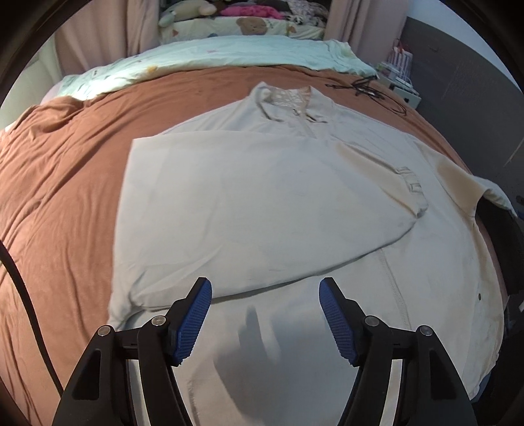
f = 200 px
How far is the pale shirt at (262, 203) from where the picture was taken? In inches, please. approximately 9 in
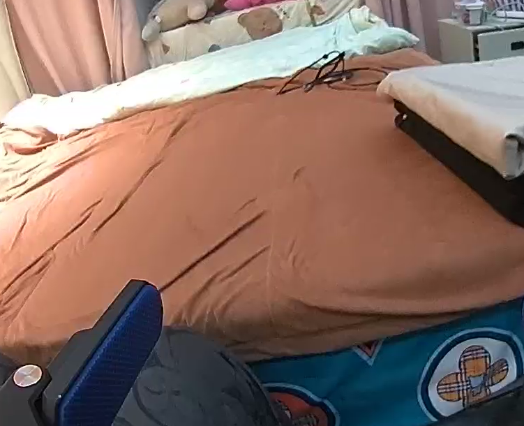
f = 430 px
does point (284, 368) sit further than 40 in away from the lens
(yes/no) no
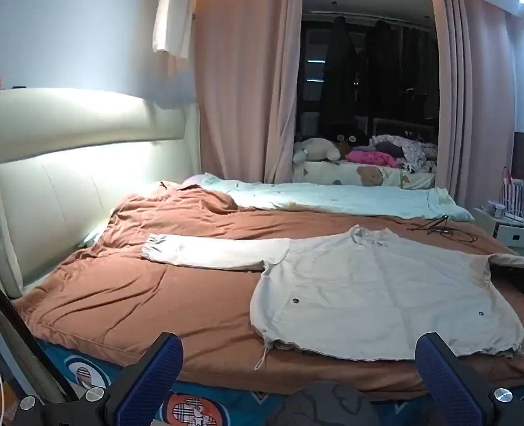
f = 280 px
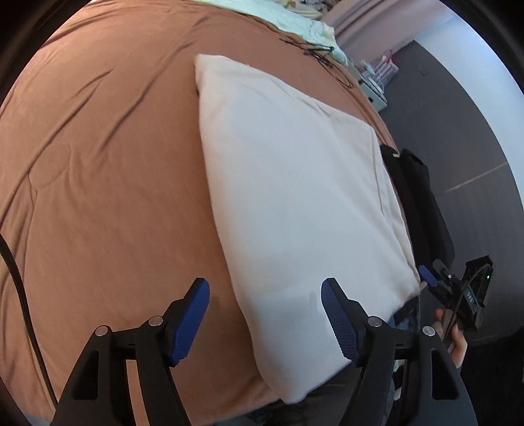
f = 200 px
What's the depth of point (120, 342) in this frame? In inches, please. approximately 2 in
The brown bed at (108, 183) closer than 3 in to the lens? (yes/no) no
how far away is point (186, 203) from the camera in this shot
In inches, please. approximately 6 in
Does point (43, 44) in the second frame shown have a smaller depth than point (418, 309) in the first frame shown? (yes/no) no
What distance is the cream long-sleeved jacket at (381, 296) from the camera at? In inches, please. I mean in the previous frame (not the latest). approximately 24 in
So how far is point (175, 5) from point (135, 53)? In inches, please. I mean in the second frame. approximately 13 in
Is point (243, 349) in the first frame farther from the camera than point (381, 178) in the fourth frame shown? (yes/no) no
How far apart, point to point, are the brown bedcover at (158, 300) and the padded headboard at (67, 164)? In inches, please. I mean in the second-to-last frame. approximately 27 in
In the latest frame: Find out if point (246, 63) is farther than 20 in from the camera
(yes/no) no
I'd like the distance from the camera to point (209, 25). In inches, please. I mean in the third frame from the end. approximately 77 in
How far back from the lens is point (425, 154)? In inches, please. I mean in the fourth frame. approximately 42 in
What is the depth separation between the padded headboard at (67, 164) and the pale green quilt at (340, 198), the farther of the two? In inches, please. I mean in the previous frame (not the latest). approximately 26 in
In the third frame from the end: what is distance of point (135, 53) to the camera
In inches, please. approximately 74 in
